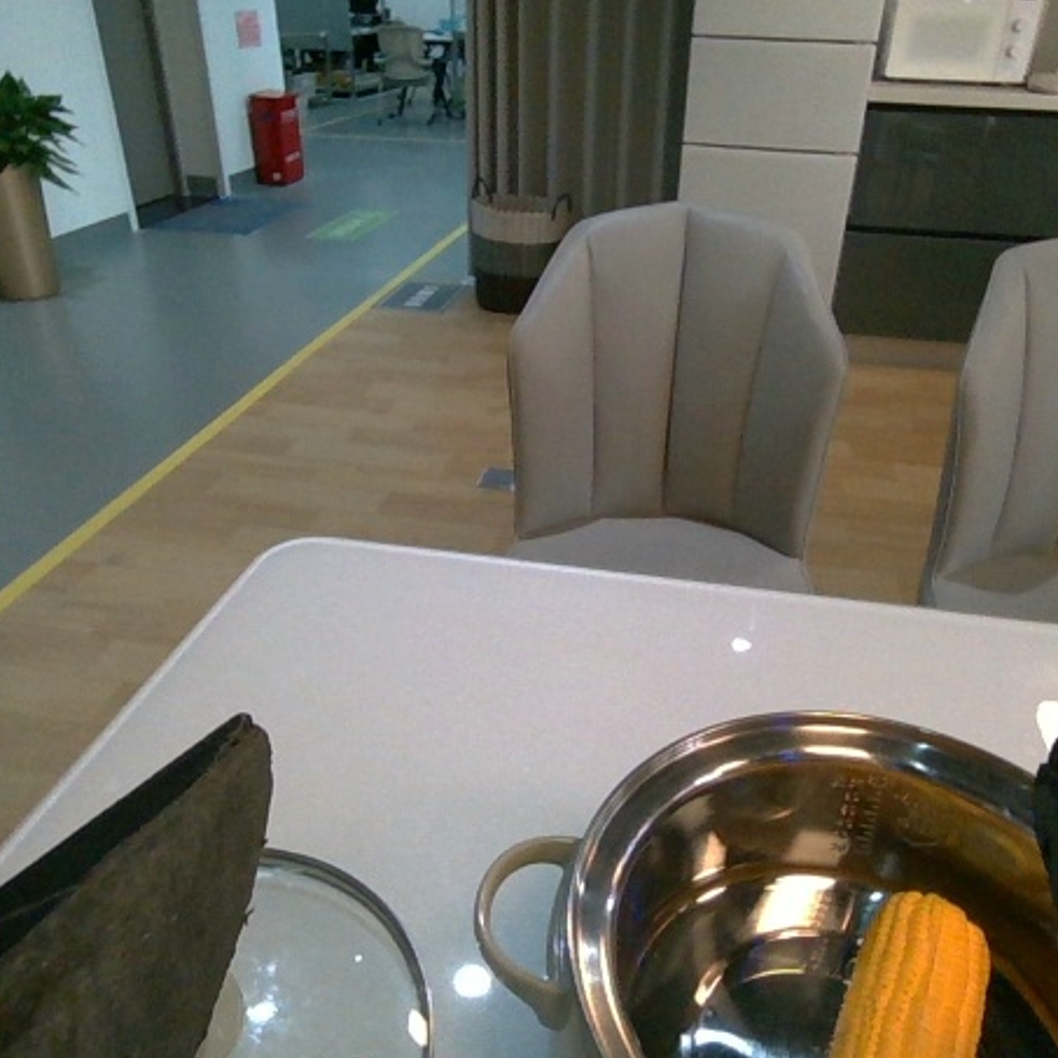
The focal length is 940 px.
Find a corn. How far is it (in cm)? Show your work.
Pixel: (905, 1042)
Edges: (848, 995), (978, 1021)
Span in pixels = √((978 - 848)² + (1021 - 995)²) = 133 px
Physical span ≈ 4.2 cm
Depth = focal length · physical span / span in pixels = 940 · 4.2 / 133 = 29.7 cm
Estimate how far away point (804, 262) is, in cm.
127.7
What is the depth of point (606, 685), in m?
0.696
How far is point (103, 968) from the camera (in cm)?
7.0
